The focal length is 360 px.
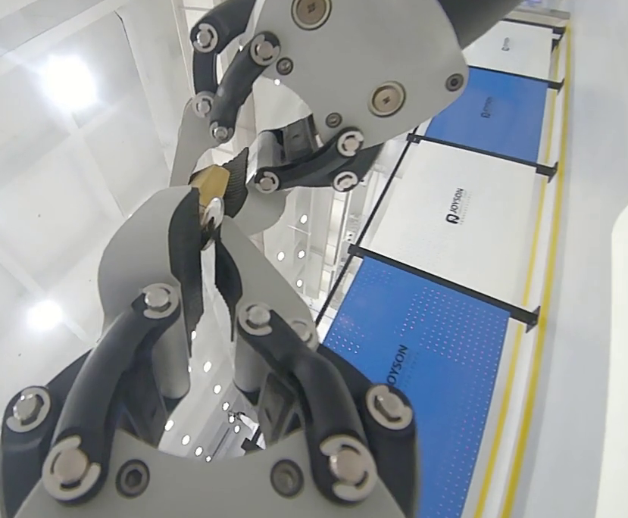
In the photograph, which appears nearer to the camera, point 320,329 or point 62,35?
point 320,329

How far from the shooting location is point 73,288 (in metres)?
8.31

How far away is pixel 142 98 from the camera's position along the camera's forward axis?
7826 mm

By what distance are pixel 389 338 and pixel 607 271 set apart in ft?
3.56

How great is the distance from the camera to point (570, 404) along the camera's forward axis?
1.76 metres

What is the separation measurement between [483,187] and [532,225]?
1.446 ft

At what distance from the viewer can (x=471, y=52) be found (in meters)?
4.45

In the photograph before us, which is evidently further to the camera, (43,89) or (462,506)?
(43,89)

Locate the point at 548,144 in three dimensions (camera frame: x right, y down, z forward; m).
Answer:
(2.061, -1.026, 3.609)

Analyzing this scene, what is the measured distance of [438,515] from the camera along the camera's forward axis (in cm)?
192.1

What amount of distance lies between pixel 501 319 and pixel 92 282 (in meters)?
9.29

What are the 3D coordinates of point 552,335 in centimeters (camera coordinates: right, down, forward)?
(123.6, 39.2, 223.0)

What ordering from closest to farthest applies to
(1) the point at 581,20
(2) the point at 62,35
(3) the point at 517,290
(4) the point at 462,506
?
(4) the point at 462,506, (3) the point at 517,290, (1) the point at 581,20, (2) the point at 62,35

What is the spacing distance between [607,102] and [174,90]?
8.33 metres

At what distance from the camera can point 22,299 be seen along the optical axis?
7270 mm

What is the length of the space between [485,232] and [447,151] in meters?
0.88

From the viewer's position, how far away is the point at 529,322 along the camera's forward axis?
2509 mm

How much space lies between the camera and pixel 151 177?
893.0cm

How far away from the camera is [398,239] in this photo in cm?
283.2

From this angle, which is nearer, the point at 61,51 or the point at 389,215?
the point at 389,215

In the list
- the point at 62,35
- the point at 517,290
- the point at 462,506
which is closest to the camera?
the point at 462,506

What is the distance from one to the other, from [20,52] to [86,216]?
3836mm

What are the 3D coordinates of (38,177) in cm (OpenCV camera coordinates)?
(-585.7, -171.1, 653.8)
